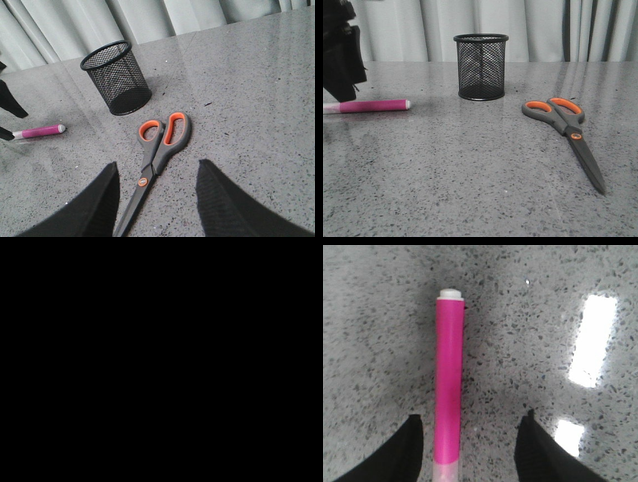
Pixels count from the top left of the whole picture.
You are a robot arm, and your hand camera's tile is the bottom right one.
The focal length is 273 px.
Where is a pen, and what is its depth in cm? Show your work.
Position in the image: (448, 379)
Endpoints: (436, 395), (461, 396)
Apparent size = √((461 − 436)² + (396 − 395)²) = 25 px
Real size ≈ 1.5 cm
Depth = focal length × real size / apparent size = 273 × 1.5 / 25 = 16.4 cm
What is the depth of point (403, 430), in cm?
9.6
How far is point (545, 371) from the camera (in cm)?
16.0
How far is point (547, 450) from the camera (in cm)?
8.6
